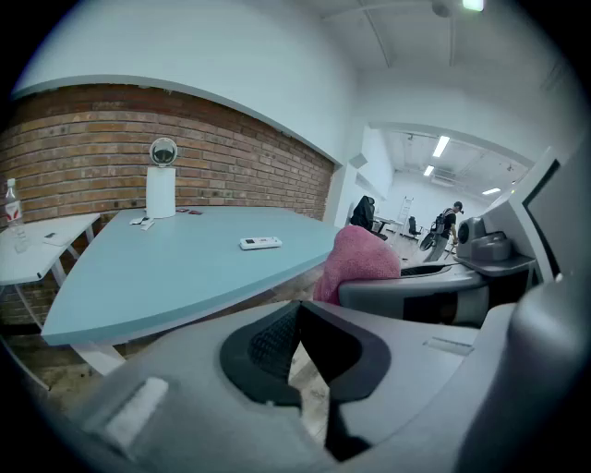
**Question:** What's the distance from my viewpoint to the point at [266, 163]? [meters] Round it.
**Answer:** Approximately 1.05 meters

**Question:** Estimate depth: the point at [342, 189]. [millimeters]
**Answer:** Approximately 1827 millimeters

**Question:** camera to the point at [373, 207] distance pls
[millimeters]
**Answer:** Approximately 2785 millimeters

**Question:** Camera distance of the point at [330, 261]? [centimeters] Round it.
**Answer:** Approximately 13 centimeters

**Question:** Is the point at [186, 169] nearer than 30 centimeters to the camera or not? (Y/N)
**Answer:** N

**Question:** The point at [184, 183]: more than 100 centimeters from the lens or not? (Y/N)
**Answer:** N

